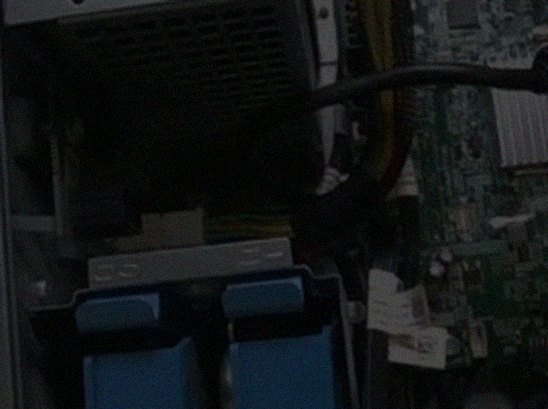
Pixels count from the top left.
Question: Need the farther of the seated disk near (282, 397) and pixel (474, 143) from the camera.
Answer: pixel (474, 143)

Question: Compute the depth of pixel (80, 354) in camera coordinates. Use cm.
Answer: 17.7

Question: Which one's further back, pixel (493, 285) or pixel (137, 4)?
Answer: pixel (493, 285)

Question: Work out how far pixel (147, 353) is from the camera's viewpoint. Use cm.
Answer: 16.9

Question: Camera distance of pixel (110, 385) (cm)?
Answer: 16.8

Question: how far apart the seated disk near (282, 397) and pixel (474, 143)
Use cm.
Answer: 17.5

